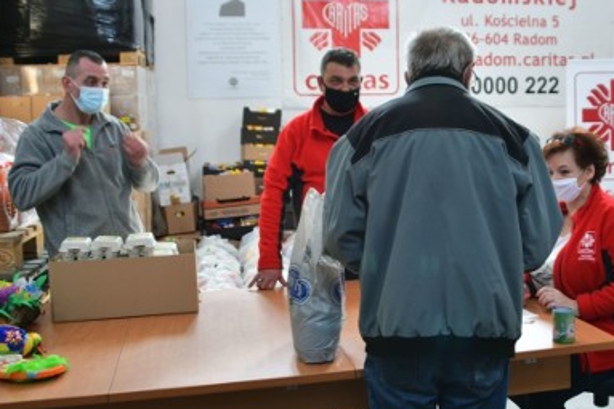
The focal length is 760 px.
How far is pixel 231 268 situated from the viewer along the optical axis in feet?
16.3

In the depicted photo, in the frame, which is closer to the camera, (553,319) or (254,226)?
(553,319)

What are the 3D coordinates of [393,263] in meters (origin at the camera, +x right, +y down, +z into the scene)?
(0.19, 0.13, 1.65)

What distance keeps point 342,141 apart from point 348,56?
3.92 ft

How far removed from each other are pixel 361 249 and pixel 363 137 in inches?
10.5

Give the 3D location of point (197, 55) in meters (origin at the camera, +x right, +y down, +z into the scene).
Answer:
(-0.98, -1.36, 7.02)

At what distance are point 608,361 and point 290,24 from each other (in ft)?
17.3

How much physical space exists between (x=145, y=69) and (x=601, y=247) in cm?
415

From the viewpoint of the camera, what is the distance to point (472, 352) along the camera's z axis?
65.5 inches

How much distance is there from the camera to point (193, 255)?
2.36 meters

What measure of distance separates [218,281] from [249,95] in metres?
2.92

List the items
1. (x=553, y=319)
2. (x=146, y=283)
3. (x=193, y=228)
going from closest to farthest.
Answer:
(x=553, y=319) < (x=146, y=283) < (x=193, y=228)

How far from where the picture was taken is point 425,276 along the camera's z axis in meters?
1.63

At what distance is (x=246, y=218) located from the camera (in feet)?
20.9

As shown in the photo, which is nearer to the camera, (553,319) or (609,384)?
(553,319)

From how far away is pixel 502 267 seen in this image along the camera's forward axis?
5.52 ft

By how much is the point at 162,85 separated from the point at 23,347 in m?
5.29

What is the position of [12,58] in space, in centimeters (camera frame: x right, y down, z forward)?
(-191, -96, 518)

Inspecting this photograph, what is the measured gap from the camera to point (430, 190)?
162cm

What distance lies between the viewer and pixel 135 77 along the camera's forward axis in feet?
16.8

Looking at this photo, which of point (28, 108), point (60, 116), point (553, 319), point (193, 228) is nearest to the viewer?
point (553, 319)

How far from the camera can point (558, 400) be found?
7.87 feet

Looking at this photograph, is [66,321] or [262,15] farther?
[262,15]
